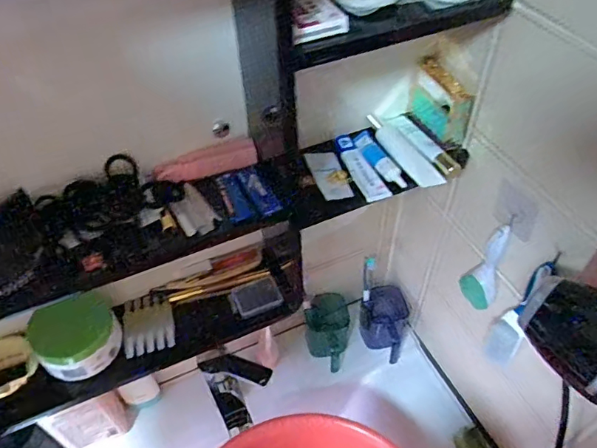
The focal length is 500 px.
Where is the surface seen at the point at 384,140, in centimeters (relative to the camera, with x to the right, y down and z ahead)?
(10.5, -10.2, 61.4)

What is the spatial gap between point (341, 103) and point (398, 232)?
28.7 centimetres

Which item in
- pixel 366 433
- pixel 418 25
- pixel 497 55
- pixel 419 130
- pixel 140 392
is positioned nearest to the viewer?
pixel 418 25

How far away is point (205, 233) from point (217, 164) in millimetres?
89

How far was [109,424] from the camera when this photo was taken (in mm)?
776

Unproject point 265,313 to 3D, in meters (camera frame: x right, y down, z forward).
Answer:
(-0.043, 0.119, 0.668)

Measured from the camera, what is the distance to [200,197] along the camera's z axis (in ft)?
1.75

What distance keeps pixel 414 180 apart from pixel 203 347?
13.45 inches

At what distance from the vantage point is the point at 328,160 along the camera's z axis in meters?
0.60

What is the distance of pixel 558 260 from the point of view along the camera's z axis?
0.53 metres

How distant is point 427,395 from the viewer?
86.8cm

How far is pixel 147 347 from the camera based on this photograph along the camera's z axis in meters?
0.62

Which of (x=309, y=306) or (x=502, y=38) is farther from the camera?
(x=309, y=306)

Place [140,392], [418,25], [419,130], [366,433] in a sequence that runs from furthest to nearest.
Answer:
1. [140,392]
2. [366,433]
3. [419,130]
4. [418,25]

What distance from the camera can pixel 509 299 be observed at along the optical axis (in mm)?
629

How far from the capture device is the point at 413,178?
0.57 m

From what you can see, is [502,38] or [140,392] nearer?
[502,38]

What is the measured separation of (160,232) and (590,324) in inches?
15.54

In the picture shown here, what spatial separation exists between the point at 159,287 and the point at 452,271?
0.42 m

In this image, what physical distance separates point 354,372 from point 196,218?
498 millimetres

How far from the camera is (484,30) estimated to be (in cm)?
53.1

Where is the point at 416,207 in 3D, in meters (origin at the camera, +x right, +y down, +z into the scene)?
(0.185, -0.026, 0.785)

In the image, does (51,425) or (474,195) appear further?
(51,425)
